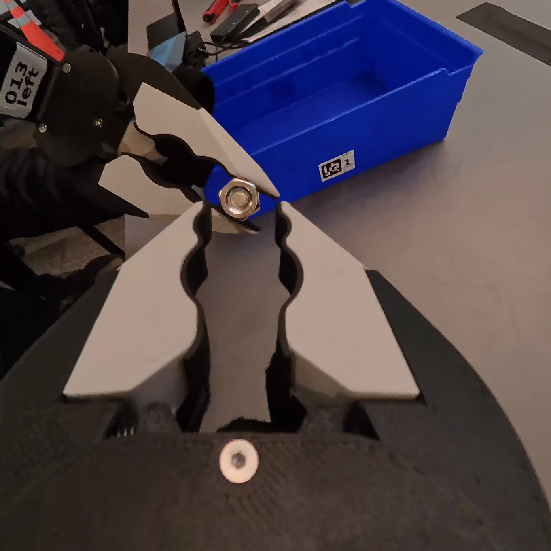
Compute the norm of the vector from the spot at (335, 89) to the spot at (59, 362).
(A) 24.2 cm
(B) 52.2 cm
B
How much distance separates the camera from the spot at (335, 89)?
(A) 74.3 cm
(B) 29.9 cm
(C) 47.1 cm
C
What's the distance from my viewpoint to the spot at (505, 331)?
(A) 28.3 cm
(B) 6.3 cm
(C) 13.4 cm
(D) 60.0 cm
A
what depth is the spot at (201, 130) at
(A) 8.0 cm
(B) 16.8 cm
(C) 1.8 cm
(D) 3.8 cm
B
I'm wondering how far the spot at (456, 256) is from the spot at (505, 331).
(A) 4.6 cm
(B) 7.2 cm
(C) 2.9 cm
B
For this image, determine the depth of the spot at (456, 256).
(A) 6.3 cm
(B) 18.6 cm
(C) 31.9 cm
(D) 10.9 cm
C
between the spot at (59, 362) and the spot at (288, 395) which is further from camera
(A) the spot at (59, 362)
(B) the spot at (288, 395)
B
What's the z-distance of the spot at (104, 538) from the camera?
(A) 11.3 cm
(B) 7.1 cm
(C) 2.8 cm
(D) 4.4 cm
D
